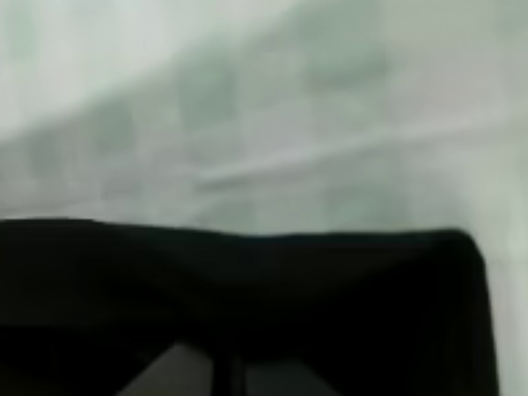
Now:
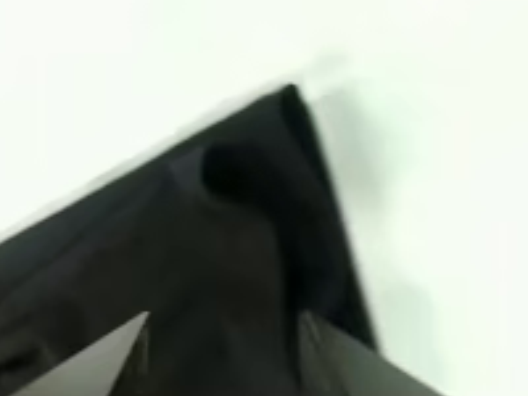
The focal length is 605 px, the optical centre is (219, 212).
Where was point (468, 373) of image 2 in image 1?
out of view
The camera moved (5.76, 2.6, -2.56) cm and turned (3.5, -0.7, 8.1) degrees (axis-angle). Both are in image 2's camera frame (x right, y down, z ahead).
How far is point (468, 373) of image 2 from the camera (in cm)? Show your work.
In image 1: out of view, so can't triangulate
Depth by eye ≈ 21.9 cm
